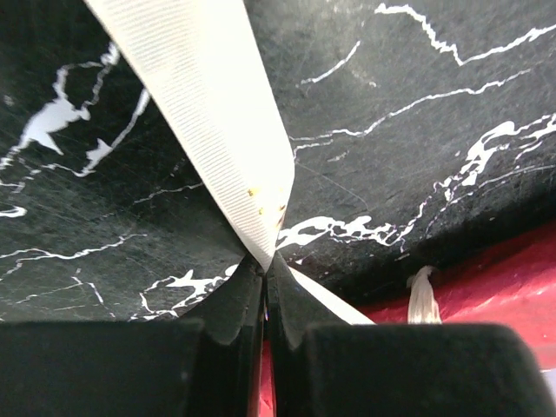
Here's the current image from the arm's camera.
Seen from the camera, point column 404, row 160 lies at a depth of 12.4 centimeters.
Seen from the camera, of point column 193, row 104 and point column 540, row 105 the further one is point column 540, row 105.
The z-distance from the camera to point column 309, row 56 is 8.5 centimeters.
Along the optical axis, point column 270, row 149 lies beyond point column 41, row 354 by 7.2 centimeters.
